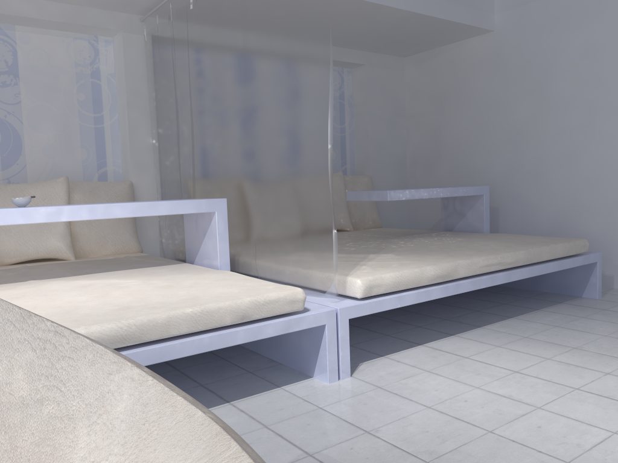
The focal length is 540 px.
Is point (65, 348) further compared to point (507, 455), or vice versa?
point (507, 455)

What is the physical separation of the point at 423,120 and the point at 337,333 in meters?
3.34

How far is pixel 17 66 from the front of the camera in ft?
11.2

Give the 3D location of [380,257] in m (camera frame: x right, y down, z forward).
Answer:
(0.37, 0.13, 2.79)

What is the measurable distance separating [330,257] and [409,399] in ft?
2.11

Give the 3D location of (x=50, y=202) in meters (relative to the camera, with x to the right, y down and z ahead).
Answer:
(-1.56, -0.17, 3.23)

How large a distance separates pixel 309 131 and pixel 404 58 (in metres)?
3.33

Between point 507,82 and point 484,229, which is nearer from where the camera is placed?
point 484,229

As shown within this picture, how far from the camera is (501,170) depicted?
4403 millimetres

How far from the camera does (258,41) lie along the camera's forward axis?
2.44 m

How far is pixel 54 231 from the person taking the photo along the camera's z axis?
319cm

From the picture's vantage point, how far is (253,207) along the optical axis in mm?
2610

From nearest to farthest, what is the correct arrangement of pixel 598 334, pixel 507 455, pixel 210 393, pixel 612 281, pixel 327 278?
pixel 507 455, pixel 210 393, pixel 327 278, pixel 598 334, pixel 612 281

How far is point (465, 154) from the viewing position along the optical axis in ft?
15.4

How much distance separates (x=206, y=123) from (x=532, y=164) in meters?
2.62

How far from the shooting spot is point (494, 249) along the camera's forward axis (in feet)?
9.94

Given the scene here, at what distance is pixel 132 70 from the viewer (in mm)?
3634

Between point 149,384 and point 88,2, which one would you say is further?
point 88,2

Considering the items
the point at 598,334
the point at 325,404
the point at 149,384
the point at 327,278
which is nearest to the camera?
the point at 149,384

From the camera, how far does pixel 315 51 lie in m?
2.17

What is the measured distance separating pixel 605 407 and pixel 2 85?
12.0 ft

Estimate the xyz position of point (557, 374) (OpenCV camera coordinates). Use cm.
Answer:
(100, 58, 216)

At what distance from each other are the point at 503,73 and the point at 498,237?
1550mm
